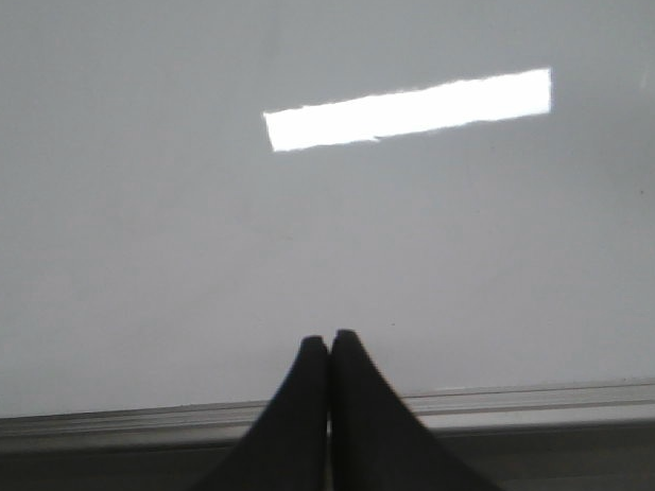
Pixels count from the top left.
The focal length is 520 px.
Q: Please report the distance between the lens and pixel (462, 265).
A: 27.2 centimetres
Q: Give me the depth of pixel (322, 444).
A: 7.5 centimetres
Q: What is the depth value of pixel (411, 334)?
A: 26.8 centimetres
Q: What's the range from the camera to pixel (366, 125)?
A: 29.5 centimetres
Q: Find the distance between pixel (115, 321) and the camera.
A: 29.0 centimetres
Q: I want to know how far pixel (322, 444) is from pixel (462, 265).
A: 21.0 centimetres
